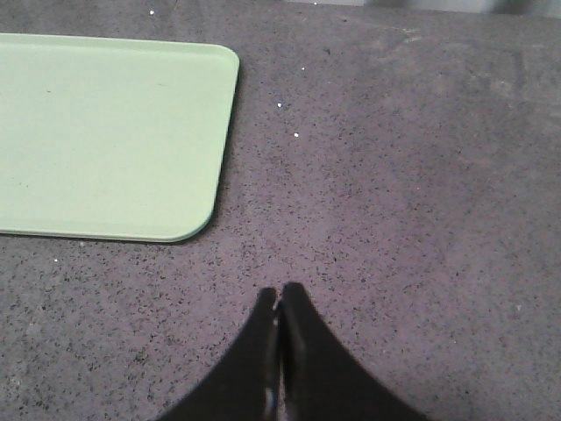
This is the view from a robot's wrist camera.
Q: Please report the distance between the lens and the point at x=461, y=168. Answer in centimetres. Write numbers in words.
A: Forty-one centimetres.
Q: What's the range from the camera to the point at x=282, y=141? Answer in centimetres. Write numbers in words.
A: Forty-two centimetres.
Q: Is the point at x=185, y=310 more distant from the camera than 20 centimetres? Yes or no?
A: Yes.
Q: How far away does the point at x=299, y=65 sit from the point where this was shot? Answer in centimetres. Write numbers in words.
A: Fifty centimetres.
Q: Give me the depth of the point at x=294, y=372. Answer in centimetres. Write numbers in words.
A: Eight centimetres.
